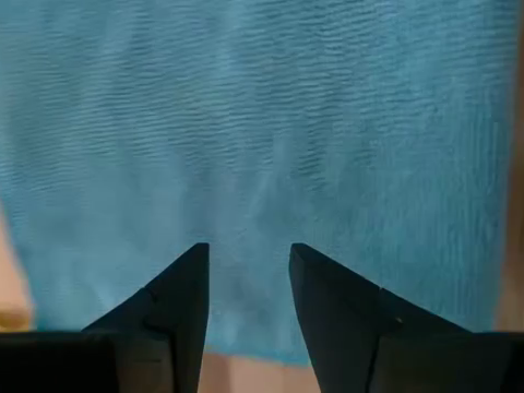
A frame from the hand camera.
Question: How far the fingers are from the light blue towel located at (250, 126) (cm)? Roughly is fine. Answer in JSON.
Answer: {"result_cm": 5}

